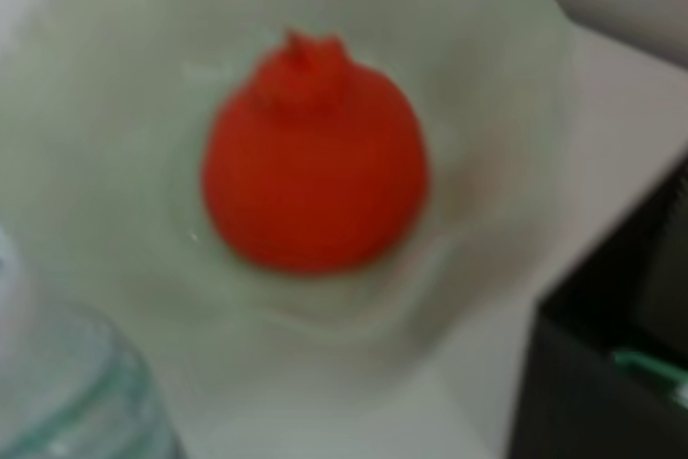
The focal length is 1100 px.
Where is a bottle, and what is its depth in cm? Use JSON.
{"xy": [48, 448], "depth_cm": 26.1}
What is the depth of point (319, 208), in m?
0.375
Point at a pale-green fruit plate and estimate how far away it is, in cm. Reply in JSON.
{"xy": [73, 48], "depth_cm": 45.5}
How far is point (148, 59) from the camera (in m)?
0.462
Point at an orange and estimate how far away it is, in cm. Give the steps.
Location: (315, 170)
Opposite edges: (240, 258), (389, 79)
Apparent span = sqrt((389 - 240)**2 + (258 - 79)**2) = 233 px
Physical span ~ 8.2 cm
Depth = focal length * physical span / apparent span = 1100 * 8.2 / 233 = 38.7 cm
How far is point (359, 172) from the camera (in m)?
0.370
